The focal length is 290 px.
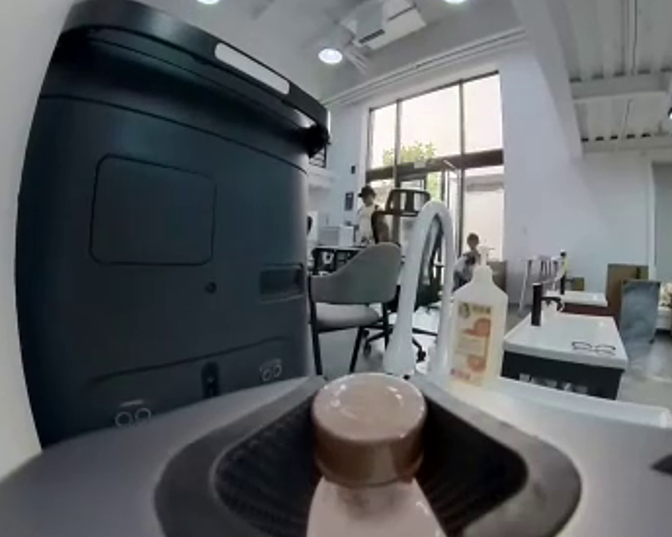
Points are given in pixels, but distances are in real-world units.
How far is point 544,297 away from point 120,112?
142.8 cm

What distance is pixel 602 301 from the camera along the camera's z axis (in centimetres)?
161.4

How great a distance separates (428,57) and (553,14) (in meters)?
3.58

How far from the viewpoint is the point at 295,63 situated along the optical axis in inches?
212.76

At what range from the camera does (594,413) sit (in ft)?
1.33

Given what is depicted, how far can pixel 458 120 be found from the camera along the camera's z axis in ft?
15.98

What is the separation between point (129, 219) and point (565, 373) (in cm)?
112.1

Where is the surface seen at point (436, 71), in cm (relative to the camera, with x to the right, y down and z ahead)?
(191.9, -380.2, 473.2)

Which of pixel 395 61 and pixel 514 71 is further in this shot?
pixel 395 61

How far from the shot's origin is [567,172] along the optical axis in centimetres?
361.4

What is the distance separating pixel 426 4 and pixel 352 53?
1872mm

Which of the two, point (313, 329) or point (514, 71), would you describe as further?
point (514, 71)

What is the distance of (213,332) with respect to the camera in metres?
0.41

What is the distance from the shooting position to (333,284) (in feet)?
4.10

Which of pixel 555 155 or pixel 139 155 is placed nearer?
pixel 139 155

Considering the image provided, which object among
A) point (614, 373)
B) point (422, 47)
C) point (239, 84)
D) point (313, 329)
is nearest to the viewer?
point (239, 84)

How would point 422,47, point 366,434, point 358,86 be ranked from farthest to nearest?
point 358,86, point 422,47, point 366,434

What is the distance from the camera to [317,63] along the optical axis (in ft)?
18.83

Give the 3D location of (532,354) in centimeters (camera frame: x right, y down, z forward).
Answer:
(62.5, 29.2, 82.7)

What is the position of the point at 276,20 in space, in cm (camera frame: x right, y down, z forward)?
(-127.3, -486.9, 461.8)

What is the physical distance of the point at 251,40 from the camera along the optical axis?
15.311ft

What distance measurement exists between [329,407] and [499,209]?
17.457 ft

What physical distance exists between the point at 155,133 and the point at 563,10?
2750mm
